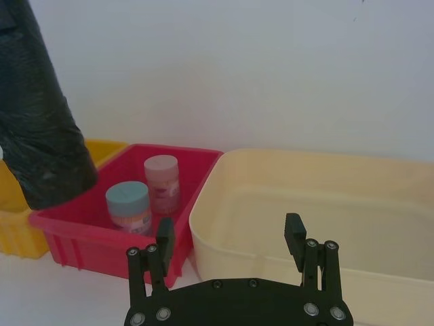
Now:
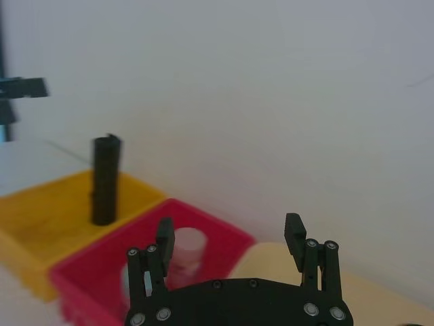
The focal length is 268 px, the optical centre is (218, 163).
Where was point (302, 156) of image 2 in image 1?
[282, 63]
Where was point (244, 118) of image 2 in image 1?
[220, 44]
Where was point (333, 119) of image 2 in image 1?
[301, 17]
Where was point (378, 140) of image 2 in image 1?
[346, 22]
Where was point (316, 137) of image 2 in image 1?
[290, 40]
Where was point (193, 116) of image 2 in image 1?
[172, 59]
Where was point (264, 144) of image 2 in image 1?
[245, 64]
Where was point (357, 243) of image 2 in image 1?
[350, 128]
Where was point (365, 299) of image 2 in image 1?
[370, 170]
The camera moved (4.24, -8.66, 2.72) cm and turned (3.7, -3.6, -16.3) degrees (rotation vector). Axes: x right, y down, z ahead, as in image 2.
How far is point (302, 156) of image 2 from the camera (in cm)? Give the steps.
Match in image 1: (282, 63)
Lens distortion: small
With the camera's turn undone = (282, 63) rotated by (-3.7, 3.6, 16.3) degrees = (322, 104)
Disparity in y = 104 - 156 = -52 px
Pixels from centre = 104 - 163 = -59 px
Depth = (focal length * move down - pixels from centre * move ahead) / disparity = (268 * (-8.66) - (-59) * 2.72) / (-52) = (-2320.88 - (-160.48)) / (-52) = -2160.4 / (-52) = 41.5 cm
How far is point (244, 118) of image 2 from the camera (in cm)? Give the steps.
Match in image 1: (220, 44)
Lens distortion: small
With the camera's turn undone = (220, 44) rotated by (-3.7, 3.6, 16.3) degrees = (267, 71)
Disparity in y = 71 - 118 = -47 px
Pixels from centre = 71 - 163 = -92 px
Depth = (focal length * move down - pixels from centre * move ahead) / disparity = (268 * (-8.66) - (-92) * 2.72) / (-47) = (-2320.88 - (-250.24)) / (-47) = -2070.64 / (-47) = 44.1 cm
